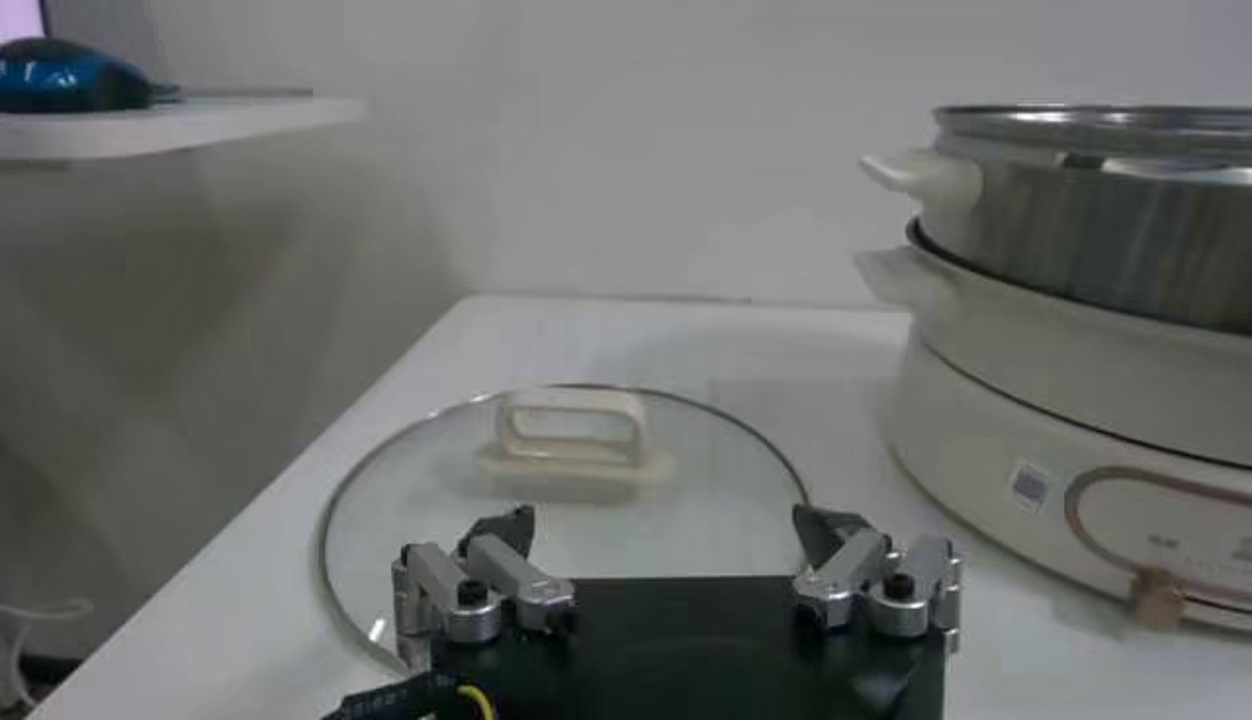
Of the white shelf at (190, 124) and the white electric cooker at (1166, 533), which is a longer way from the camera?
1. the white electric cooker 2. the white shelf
2

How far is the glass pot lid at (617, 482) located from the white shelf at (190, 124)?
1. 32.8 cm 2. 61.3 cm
1

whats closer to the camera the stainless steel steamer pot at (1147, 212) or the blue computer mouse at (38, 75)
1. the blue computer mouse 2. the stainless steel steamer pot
2

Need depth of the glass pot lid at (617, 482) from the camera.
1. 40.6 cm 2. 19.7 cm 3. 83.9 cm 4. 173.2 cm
1

